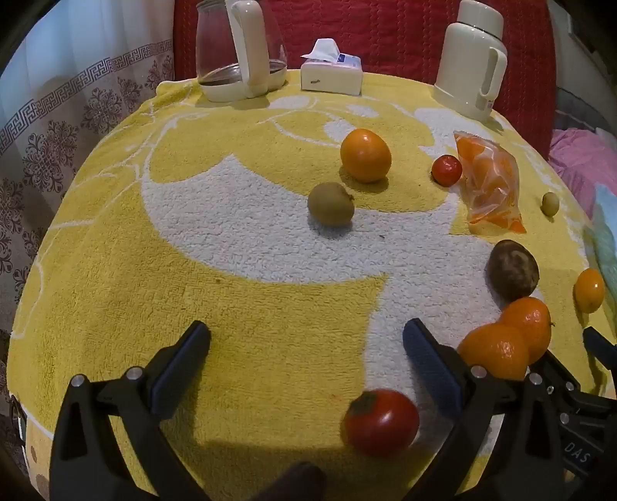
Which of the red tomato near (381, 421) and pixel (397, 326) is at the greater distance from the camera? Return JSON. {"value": "pixel (397, 326)"}
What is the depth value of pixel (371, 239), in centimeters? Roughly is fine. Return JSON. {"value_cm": 14}
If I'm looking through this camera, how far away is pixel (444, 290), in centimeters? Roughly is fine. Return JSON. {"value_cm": 12}
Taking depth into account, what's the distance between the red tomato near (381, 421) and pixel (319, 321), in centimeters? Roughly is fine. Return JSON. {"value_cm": 6}
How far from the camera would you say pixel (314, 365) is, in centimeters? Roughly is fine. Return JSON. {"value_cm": 10}
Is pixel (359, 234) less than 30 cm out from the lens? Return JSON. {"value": true}
